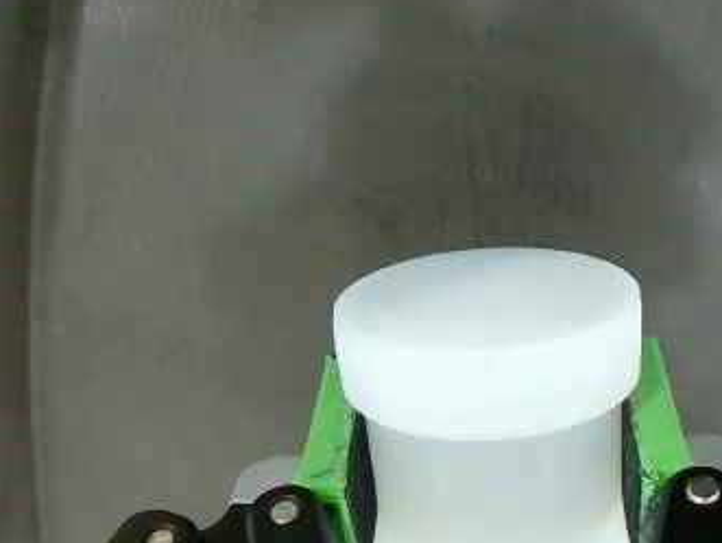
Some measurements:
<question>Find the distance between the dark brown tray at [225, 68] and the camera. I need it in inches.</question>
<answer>around 8.7 inches</answer>
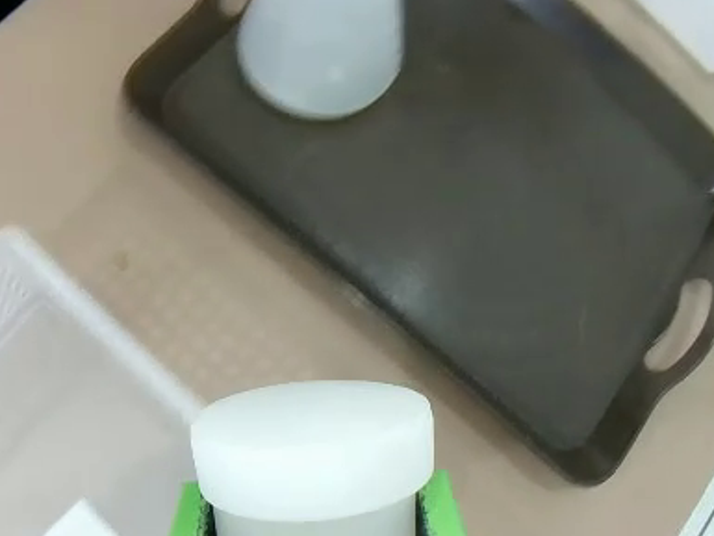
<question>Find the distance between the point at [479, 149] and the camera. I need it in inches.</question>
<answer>around 17.3 inches</answer>
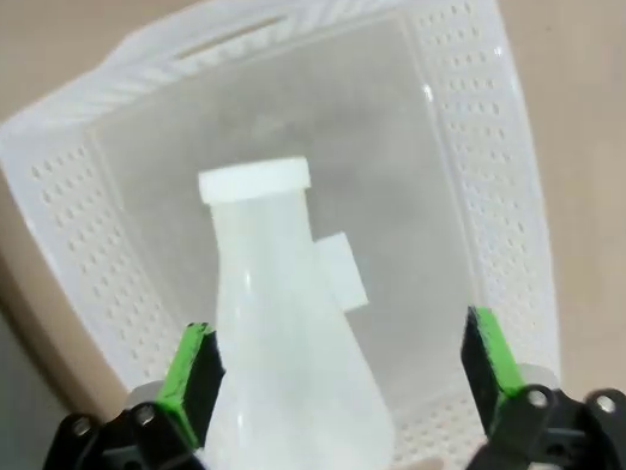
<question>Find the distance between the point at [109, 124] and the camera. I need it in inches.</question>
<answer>around 8.5 inches</answer>
